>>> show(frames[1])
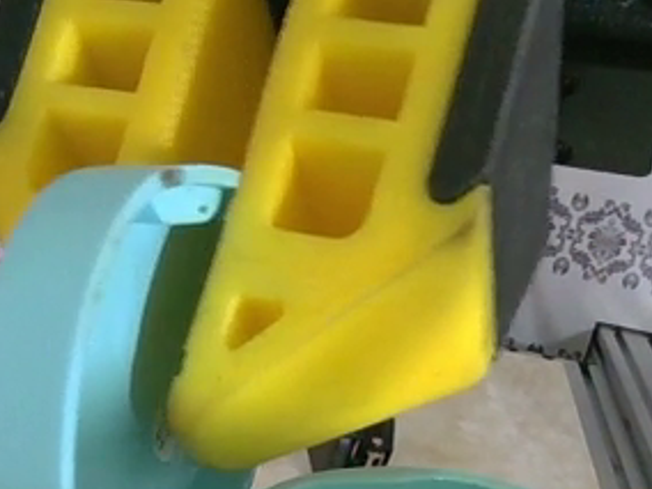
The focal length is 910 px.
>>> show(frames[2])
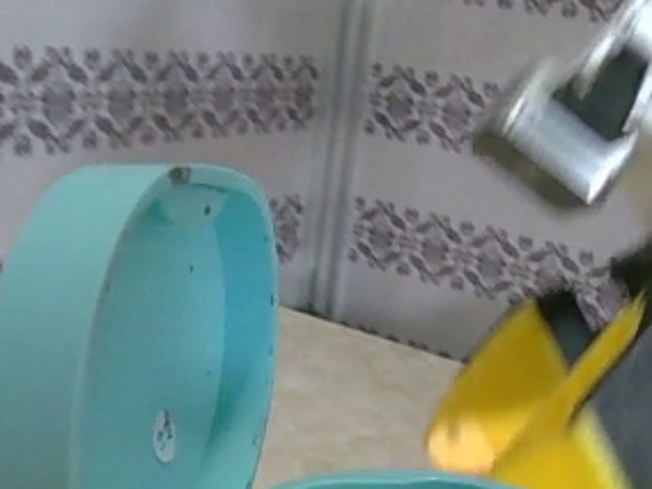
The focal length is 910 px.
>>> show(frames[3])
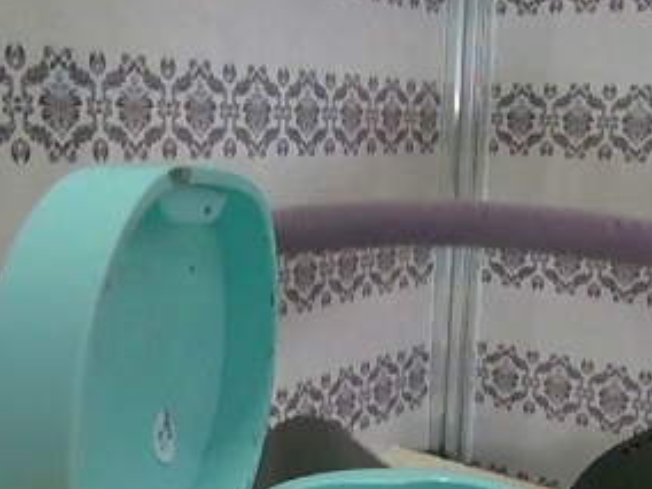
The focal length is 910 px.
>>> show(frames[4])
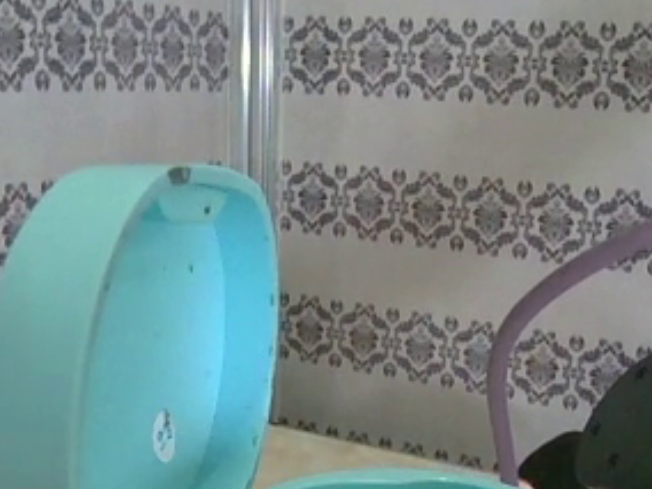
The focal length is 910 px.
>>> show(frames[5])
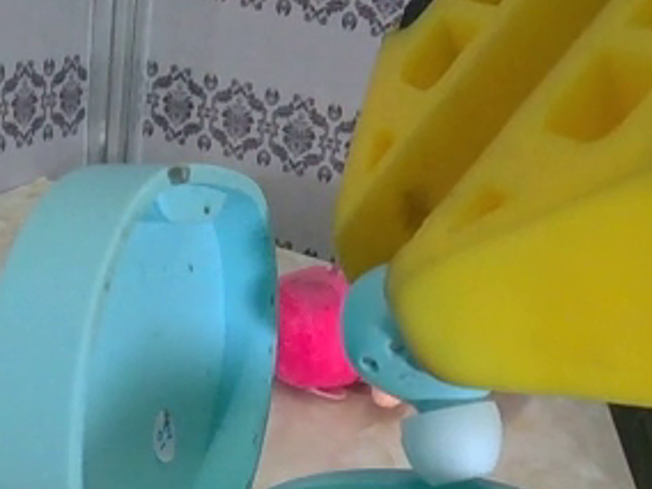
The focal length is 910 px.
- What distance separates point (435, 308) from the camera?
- 90 millimeters.
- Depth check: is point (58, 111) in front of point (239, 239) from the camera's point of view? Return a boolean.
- False
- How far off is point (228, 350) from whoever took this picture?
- 110 millimeters.
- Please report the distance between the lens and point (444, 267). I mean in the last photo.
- 87 millimeters.
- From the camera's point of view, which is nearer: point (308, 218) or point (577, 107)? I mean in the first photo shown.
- Point (308, 218).
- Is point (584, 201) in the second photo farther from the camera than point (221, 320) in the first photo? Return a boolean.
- True
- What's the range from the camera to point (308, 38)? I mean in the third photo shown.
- 766 millimeters.
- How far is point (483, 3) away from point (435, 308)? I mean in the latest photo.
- 47 millimeters.
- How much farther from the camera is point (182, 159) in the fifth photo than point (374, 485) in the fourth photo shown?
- 762 millimeters.
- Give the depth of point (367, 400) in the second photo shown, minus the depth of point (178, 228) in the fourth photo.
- 607 millimeters.
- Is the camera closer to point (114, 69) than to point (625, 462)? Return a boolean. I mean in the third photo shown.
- False
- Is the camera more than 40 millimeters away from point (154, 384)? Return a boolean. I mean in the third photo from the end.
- True
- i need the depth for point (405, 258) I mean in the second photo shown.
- 914 millimeters.
